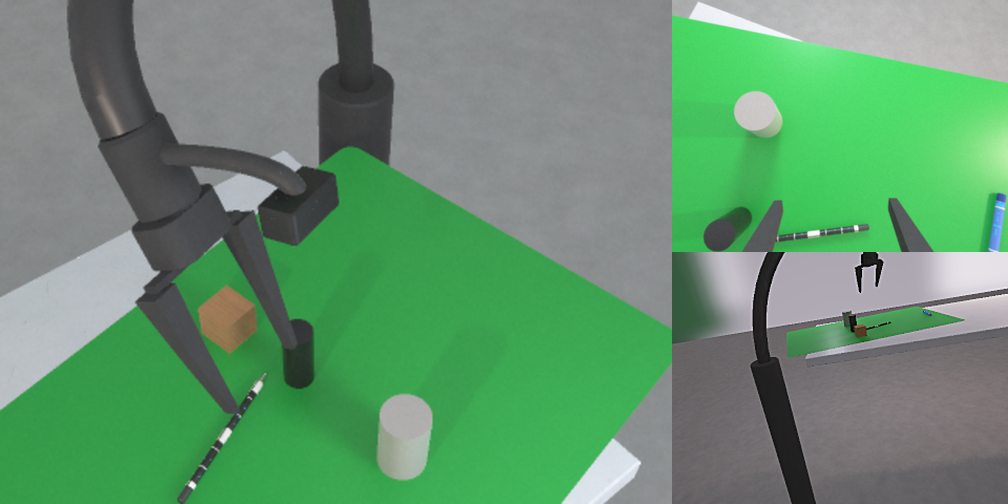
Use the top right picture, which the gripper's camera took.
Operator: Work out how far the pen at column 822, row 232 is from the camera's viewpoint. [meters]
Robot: 0.279 meters
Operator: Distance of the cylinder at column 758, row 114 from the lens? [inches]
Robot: 9.3 inches
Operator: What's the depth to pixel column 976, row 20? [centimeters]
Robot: 128.3 centimeters
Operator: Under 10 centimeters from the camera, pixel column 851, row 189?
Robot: no
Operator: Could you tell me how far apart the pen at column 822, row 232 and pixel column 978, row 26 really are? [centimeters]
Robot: 144.9 centimeters
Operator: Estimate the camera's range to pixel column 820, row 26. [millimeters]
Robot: 1148 millimeters
